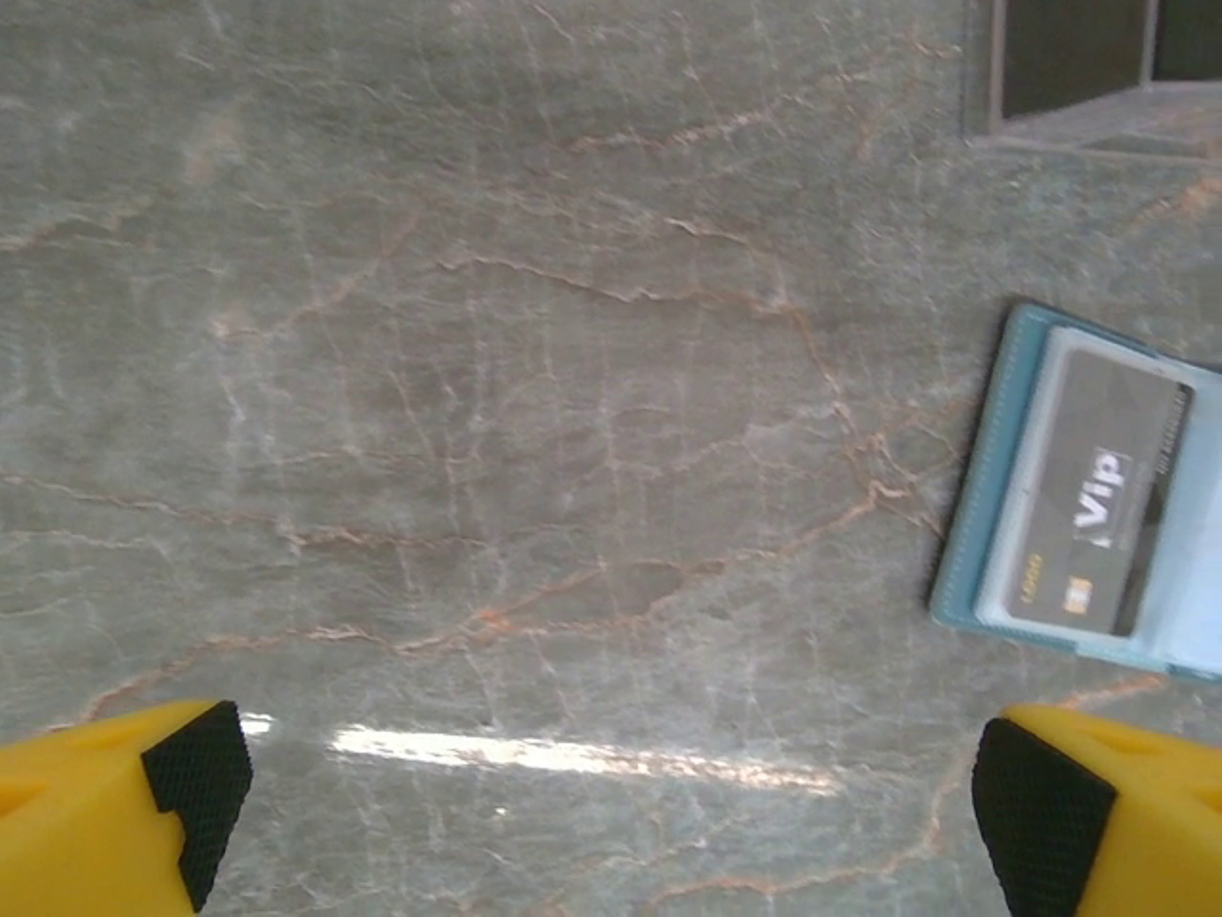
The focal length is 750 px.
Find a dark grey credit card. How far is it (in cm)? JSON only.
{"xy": [1117, 425], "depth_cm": 23.8}
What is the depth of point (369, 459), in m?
0.203
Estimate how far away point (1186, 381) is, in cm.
24.3
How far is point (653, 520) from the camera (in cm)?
22.1
